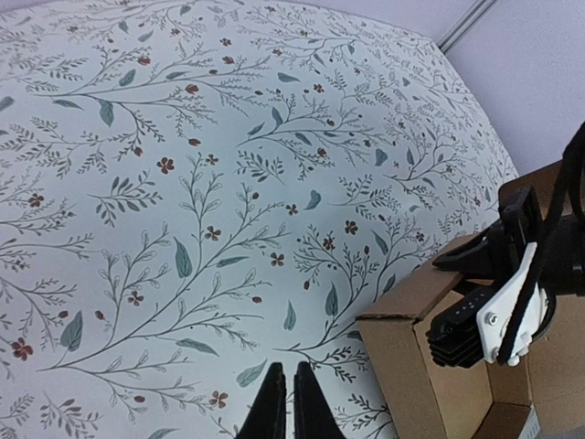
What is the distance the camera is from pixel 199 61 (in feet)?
1.119

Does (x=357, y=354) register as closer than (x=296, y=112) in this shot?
Yes

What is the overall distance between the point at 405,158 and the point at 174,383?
1.273ft

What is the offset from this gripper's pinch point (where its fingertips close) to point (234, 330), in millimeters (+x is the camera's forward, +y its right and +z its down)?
(149, -46, 42)

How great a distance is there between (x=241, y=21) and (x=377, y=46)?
0.277 m

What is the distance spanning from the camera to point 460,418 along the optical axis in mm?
278

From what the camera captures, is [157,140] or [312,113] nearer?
[157,140]

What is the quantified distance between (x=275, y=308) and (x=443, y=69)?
68.2 cm

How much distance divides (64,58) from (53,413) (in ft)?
1.201

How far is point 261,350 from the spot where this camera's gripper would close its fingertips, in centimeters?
16.4

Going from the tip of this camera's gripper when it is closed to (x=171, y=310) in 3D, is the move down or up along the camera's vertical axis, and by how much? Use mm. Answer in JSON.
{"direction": "down", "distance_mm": 23}

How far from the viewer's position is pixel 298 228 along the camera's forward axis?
304 mm

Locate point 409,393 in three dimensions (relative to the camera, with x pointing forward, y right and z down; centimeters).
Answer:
(21.6, 9.8, 14.7)

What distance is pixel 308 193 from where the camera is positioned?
325 mm

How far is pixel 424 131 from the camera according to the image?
0.468 m

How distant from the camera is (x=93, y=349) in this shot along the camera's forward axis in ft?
0.627

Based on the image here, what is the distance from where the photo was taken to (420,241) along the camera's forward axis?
363mm

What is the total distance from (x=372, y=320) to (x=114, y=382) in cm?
20.8

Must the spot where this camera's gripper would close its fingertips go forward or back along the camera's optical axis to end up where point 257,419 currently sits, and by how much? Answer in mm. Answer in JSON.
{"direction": "back", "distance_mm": 22}

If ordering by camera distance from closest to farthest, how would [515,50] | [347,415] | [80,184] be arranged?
[347,415]
[80,184]
[515,50]

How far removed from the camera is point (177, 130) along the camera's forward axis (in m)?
0.294

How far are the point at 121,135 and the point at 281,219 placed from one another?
179 millimetres

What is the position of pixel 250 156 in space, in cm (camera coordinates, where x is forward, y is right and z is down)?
(31.5, -4.0, -6.0)

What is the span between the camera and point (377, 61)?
50.1 cm

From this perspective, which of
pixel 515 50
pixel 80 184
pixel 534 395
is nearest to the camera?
pixel 80 184

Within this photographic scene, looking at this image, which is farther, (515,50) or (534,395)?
(515,50)

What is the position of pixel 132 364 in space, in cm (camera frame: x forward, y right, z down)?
(19.9, -12.1, 11.4)
